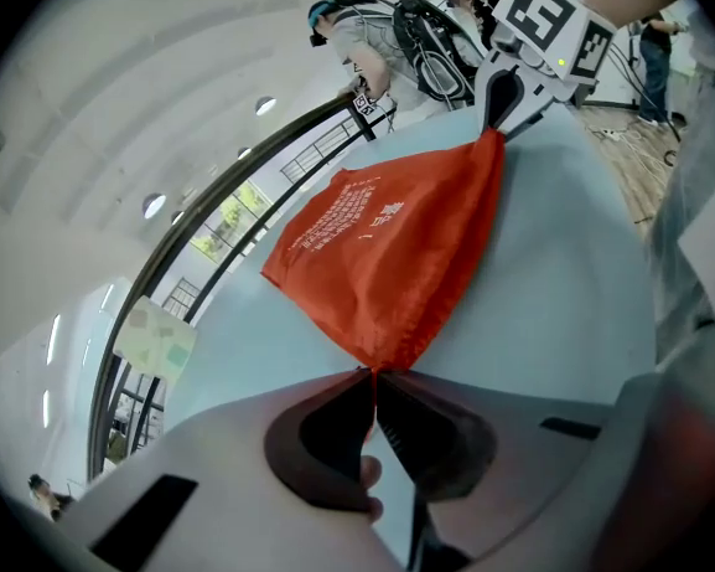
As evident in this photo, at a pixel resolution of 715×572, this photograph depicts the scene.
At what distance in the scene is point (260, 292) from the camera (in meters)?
0.311

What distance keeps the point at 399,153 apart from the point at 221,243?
6.616 meters

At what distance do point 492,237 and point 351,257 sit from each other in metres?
0.127

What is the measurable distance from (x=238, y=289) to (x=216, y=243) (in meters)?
6.381

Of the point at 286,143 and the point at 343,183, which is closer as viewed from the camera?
the point at 343,183

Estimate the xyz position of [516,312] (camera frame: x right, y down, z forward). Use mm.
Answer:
(93, 16, 89)

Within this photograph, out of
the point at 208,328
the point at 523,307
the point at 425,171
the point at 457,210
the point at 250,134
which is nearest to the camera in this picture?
the point at 523,307

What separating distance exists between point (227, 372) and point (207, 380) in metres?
0.077

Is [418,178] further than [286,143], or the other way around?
[286,143]

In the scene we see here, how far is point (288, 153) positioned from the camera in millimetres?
4928

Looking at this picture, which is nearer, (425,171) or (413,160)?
(425,171)

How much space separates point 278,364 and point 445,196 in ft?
0.754

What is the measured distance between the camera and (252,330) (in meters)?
0.250

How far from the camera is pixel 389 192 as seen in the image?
20.9cm

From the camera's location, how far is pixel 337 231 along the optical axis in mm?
223

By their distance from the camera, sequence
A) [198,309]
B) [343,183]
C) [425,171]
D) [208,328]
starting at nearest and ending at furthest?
[425,171], [343,183], [208,328], [198,309]

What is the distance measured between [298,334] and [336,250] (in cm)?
9.7

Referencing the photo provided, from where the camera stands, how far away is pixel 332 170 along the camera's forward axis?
63.4cm

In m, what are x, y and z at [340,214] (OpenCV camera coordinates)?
(-0.025, -0.100, 0.249)

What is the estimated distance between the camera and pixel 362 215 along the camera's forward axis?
0.711 feet

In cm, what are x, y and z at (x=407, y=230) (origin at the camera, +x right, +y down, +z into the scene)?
(4.1, -4.6, 14.7)

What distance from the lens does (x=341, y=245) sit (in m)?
0.200

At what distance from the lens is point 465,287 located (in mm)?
126
